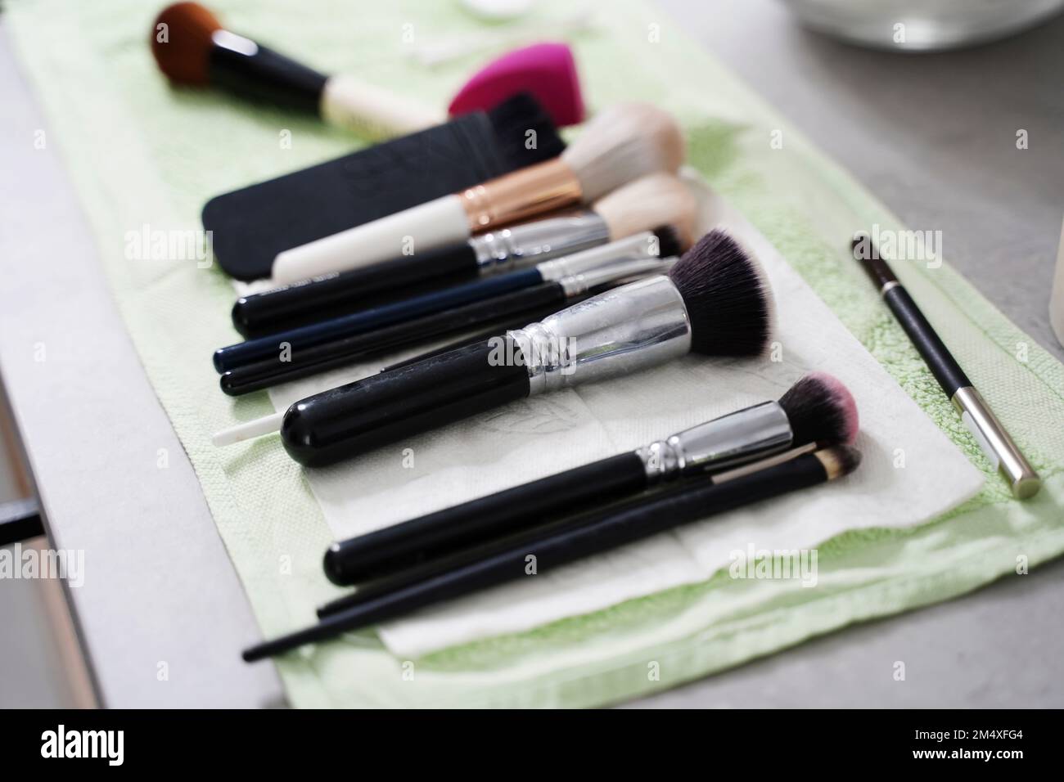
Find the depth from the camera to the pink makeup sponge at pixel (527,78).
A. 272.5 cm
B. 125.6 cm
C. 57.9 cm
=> C
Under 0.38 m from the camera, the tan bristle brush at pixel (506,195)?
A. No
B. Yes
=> A
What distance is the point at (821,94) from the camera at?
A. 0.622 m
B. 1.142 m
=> A
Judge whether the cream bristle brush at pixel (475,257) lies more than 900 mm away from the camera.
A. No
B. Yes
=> A
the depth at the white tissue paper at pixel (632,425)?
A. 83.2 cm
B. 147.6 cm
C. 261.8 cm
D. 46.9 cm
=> D
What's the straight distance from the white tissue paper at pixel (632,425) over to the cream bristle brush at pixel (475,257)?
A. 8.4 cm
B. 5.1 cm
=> A
